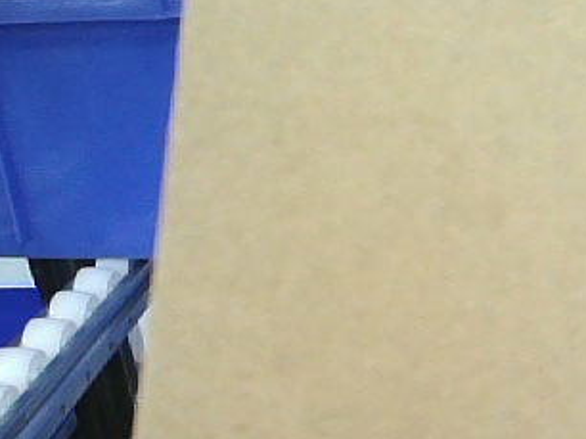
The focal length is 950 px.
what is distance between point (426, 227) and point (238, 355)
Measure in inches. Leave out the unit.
0.8
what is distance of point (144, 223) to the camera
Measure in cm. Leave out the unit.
62.4
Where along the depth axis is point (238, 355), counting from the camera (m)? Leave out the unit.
0.081
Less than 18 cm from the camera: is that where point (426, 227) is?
yes
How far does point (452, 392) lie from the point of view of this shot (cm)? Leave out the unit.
7.7
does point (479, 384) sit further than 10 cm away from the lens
no
